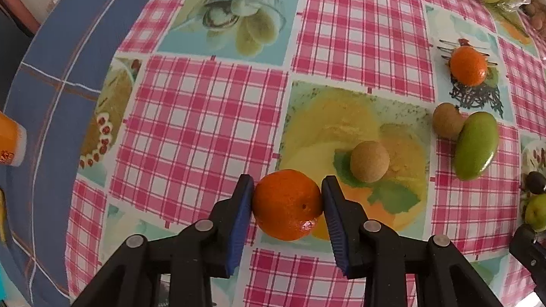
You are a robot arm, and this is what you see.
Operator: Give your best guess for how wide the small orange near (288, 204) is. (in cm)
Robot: 3.3 cm
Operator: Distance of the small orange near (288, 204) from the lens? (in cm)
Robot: 10.1 cm
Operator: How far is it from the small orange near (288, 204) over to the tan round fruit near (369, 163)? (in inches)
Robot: 2.3 in
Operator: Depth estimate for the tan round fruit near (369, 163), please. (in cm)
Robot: 13.3 cm
